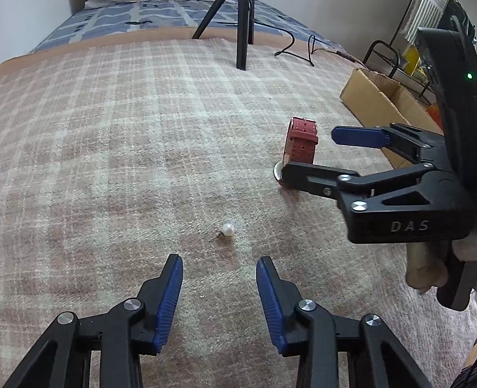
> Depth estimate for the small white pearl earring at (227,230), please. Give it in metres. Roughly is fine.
0.16 m
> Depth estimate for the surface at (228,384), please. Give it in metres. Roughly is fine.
0.10 m
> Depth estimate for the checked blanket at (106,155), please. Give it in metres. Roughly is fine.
0.17 m
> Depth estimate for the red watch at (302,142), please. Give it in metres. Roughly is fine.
0.16 m
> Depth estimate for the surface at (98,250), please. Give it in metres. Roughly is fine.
0.13 m
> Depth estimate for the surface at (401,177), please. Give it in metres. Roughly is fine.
0.10 m
